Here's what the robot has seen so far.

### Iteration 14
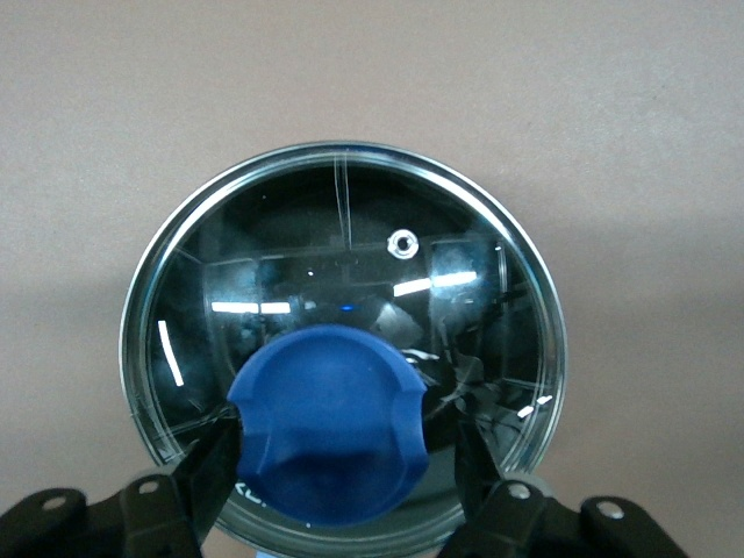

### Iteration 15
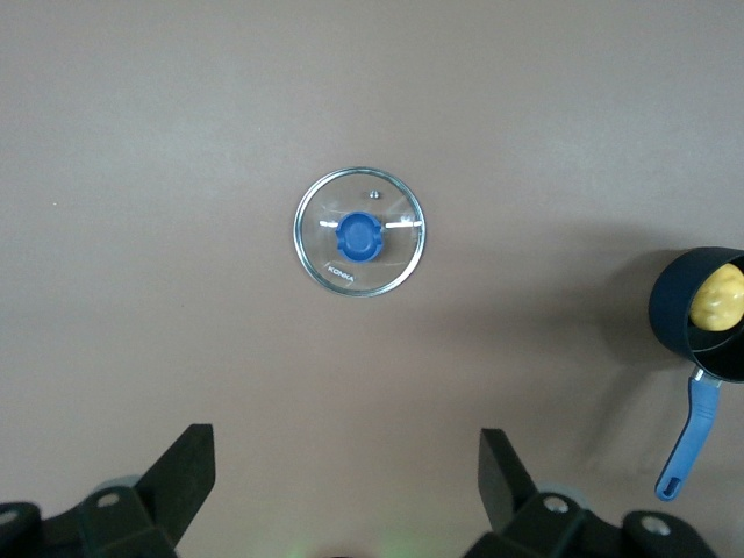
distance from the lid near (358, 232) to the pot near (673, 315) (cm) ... 41.8
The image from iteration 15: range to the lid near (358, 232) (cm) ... 54.9
